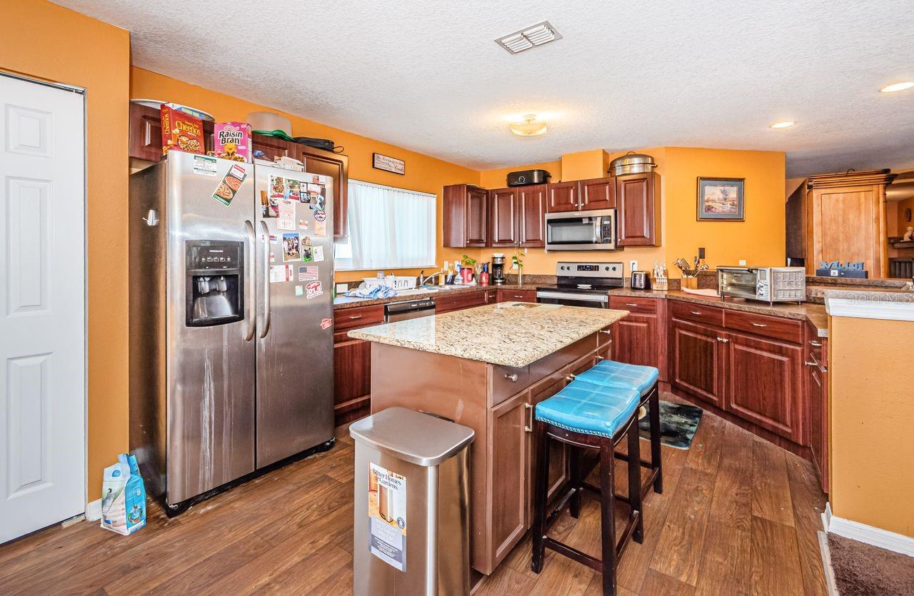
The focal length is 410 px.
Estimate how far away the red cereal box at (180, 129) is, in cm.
224.4
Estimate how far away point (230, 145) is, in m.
2.369
